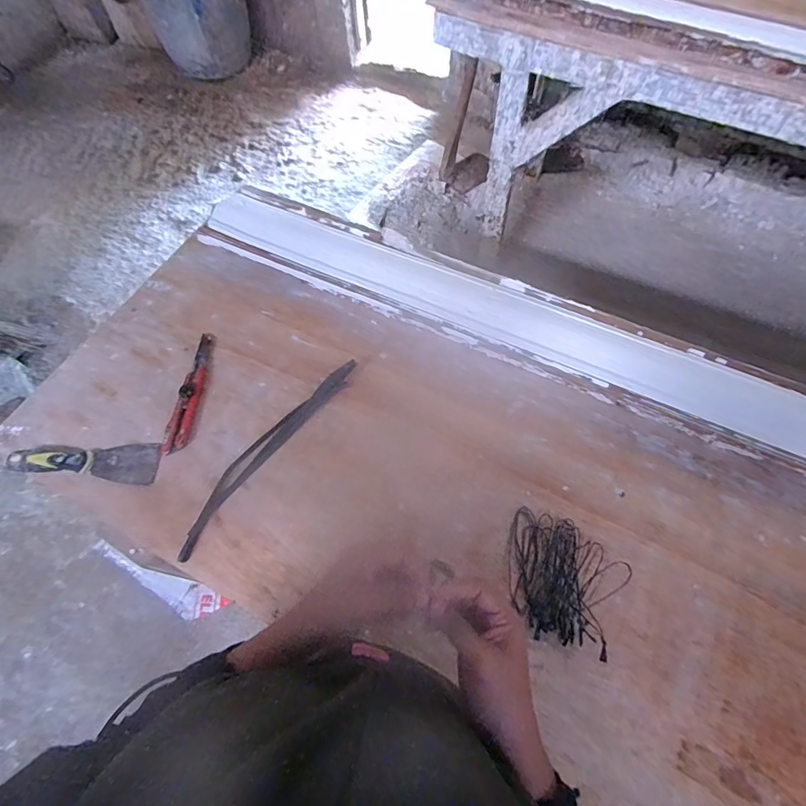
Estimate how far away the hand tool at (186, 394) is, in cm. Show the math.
Opposite edges: (211, 334), (171, 453)
Actual span parallel to the image plane ≈ 18.2 cm
Span in the image = √((211 − 171)² + (453 − 334)²) = 126 px
Focal length ≈ 450 px
Distance = focal length × actual span / span in the image = 450 × 18.2 / 126 = 65.0 cm
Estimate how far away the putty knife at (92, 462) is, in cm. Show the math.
Opposite edges: (5, 466), (159, 463)
Actual span parallel to the image plane ≈ 20.6 cm
Span in the image = √((159 − 5)² + (466 − 463)²) = 154 px
Distance = focal length × actual span / span in the image = 450 × 20.6 / 154 = 60.2 cm
